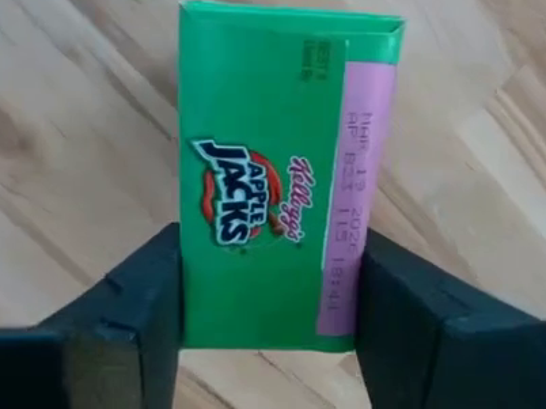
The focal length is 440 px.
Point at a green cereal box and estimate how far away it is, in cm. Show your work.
Location: (288, 68)
Edge pixels: (281, 347), (291, 9)
Apparent size = √((291 - 281)² + (347 - 9)²) = 338 px
True size ≈ 6.7 cm
Depth = focal length · true size / apparent size = 440 · 6.7 / 338 = 8.7 cm
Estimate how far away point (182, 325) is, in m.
0.093
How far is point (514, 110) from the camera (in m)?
0.206
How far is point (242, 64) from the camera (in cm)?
7.9
